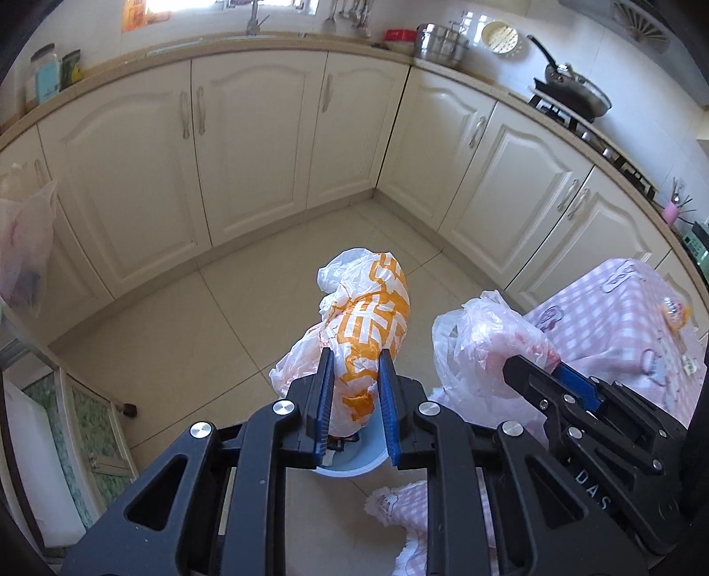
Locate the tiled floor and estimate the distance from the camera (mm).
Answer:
(213, 328), 788 mm

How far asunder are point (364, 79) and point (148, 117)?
72.0 cm

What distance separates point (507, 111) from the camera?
2.239ft

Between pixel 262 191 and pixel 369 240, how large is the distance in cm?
51.0

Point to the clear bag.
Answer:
(483,341)

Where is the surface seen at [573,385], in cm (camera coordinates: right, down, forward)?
(12.1, 5.4, 10.8)

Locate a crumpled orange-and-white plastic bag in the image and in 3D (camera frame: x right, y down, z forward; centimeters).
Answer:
[368, 319], at (0.7, 1.5, 13.6)

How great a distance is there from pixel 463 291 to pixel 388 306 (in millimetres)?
1061

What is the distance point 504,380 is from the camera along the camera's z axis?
0.135 m

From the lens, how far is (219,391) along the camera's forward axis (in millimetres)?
675

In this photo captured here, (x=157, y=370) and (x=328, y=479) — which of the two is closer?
(x=328, y=479)

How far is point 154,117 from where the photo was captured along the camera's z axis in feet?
1.420

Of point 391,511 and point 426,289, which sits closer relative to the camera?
point 391,511

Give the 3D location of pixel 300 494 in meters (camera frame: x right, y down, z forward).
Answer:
(-0.138, 0.527, 0.547)

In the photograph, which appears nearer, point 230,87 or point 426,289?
point 230,87

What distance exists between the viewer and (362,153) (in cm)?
108.3

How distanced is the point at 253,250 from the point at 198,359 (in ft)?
1.576

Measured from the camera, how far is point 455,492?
4.5 cm

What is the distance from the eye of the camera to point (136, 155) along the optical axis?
1.524ft

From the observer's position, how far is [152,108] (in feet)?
1.342
